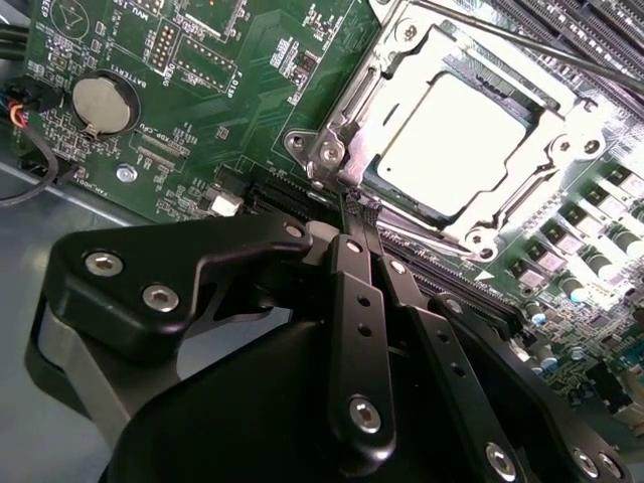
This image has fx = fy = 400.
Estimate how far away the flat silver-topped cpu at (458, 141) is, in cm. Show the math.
True span ≈ 4.2 cm
Edge pixels: (419, 200), (488, 98)
Span in the image = √((488 - 419)² + (200 - 98)²) = 123 px
Depth = focal length × true span / span in the image = 400 × 4.2 / 123 = 13.7 cm
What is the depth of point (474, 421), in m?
0.071
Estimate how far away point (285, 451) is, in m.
0.063
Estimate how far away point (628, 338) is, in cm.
19.7
